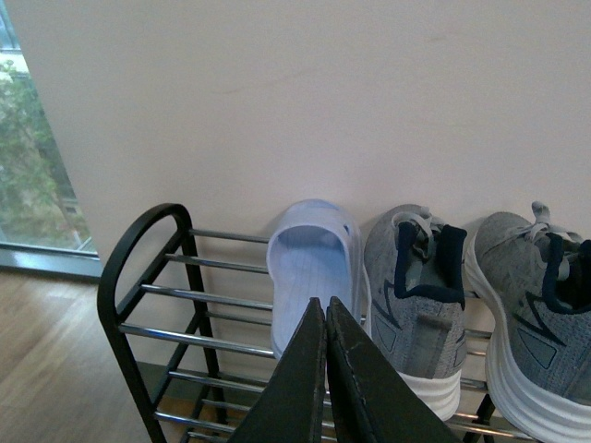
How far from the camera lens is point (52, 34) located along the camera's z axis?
428mm

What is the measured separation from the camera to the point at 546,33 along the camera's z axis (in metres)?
0.345

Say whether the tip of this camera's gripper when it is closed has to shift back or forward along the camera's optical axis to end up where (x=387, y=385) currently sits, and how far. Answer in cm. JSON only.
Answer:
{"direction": "back", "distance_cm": 3.3}

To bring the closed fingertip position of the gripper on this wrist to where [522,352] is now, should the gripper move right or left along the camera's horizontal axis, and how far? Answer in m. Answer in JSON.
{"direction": "right", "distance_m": 0.160}

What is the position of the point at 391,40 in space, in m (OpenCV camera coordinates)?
(0.097, -0.189, 0.372)

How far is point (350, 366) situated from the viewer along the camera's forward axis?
0.072 m

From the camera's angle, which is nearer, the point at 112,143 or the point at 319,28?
the point at 319,28

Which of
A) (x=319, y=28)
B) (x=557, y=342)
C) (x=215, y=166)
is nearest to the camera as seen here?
(x=557, y=342)

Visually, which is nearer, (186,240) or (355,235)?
(355,235)

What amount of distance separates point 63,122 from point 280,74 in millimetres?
306

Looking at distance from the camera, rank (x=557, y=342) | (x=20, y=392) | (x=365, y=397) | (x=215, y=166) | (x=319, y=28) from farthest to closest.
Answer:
1. (x=20, y=392)
2. (x=215, y=166)
3. (x=319, y=28)
4. (x=557, y=342)
5. (x=365, y=397)

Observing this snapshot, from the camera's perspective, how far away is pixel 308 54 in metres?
0.395

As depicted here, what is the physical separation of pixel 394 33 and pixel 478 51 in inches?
3.34

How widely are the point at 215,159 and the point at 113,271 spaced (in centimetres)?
19.3

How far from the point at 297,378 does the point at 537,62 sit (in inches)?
16.58

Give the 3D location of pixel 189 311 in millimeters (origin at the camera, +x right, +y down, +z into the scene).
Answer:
(-196, 159, 680)

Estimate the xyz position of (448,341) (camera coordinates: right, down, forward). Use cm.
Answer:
(10.0, 7.6, 24.0)

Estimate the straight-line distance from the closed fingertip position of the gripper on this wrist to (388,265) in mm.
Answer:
231

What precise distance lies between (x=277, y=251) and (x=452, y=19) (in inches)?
11.45

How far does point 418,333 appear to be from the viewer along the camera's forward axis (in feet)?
0.800

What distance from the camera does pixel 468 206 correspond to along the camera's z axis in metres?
0.451

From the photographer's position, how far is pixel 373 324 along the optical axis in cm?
29.9

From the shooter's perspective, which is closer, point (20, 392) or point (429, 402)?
point (429, 402)

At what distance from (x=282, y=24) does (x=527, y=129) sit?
0.286m

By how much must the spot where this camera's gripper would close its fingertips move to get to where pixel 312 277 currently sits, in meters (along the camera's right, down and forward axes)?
(0.010, 0.032, 0.291)

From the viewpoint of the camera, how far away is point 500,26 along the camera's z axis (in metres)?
0.348

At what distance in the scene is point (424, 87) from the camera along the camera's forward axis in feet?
1.278
